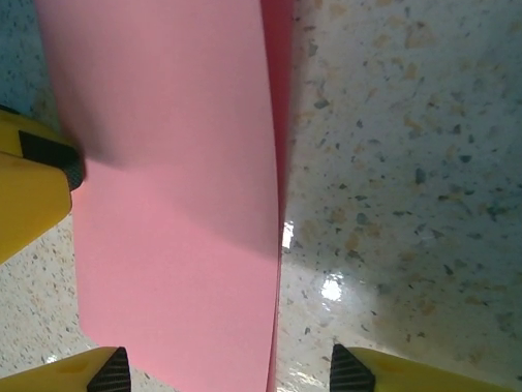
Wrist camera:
In image space from the wrist cam, does the gripper go up or down toward the pink sheet seen at <157, 57>? Answer in JSON.
=> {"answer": "up"}
For alignment with the pink sheet seen at <157, 57>, would you move the gripper left or right? Answer in JSON.
=> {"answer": "left"}
